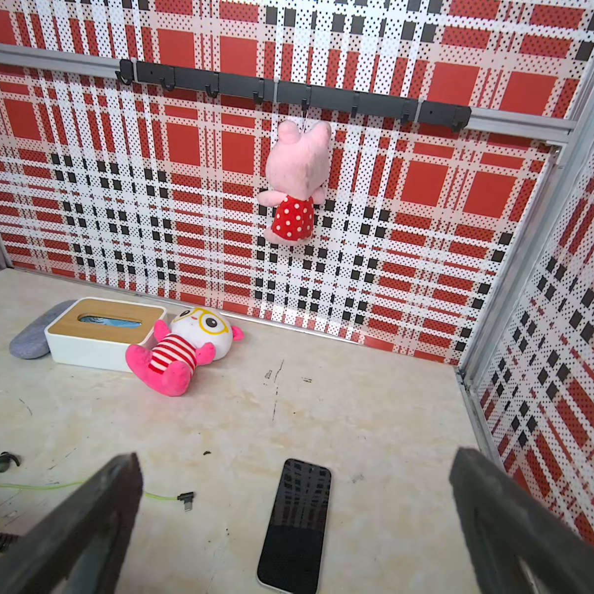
Query: How far across, left or right, is the phone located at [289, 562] from the jaws? In centimetres, please. Leave out the unit. Count right as positive.
Result: -0.4
Query: tell me up or down in the wrist image to point at the phone
Result: down
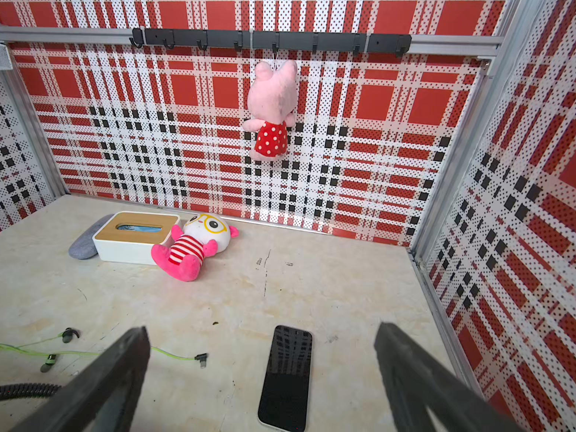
Query: How far across, left or right, is the phone from the jaws? In centimetres, please. Leave out the unit. Count right as positive.
Result: 4.3
Query: tell me up or down in the wrist image to point at the phone
Result: down
